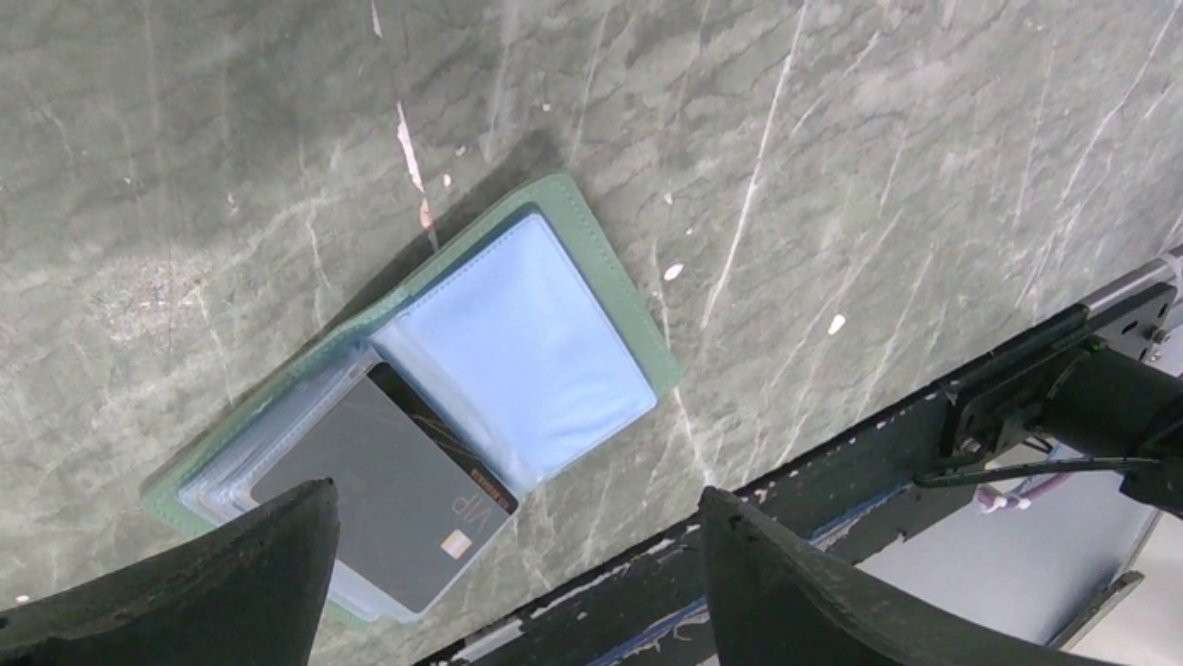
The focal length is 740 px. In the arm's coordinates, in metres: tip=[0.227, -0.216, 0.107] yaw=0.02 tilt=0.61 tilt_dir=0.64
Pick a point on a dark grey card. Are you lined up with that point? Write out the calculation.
Dark grey card: pixel (419, 513)
Where the gripper would land if it went straight down: (376, 336)
Error right in the picture ≈ 0.006 m
Error up in the picture ≈ -0.062 m
Picture right, in the arm's axes = (cos(yaw), sin(yaw)) = (cos(0.02), sin(0.02)) = (1.000, 0.020)
Picture up, in the arm's axes = (-sin(yaw), cos(yaw)) = (-0.020, 1.000)
Move = error right × picture right + error up × picture up = 0.006 × (1.000, 0.020) + (-0.062) × (-0.020, 1.000) = (0.007, -0.062) m
New position = tip + move = (0.227, -0.216) + (0.007, -0.062) = (0.234, -0.278) m
Distance to move = √(0.007² + (-0.062)²) = 0.062 m
Lined up (within 0.02 m)? 0.062 ≥ 0.02, so no
